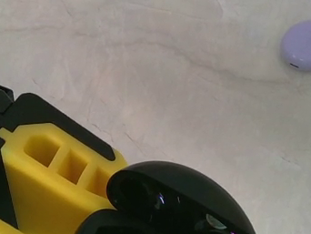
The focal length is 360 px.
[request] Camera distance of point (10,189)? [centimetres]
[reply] Approximately 11.5 centimetres.
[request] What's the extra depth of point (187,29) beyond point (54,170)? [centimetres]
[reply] Looks like 30.4 centimetres.
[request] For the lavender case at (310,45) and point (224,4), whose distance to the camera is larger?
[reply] It would be point (224,4).
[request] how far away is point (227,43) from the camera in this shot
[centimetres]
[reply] About 39.2 centimetres.
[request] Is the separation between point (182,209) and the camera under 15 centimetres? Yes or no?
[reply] yes
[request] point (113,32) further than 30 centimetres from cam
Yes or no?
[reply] yes
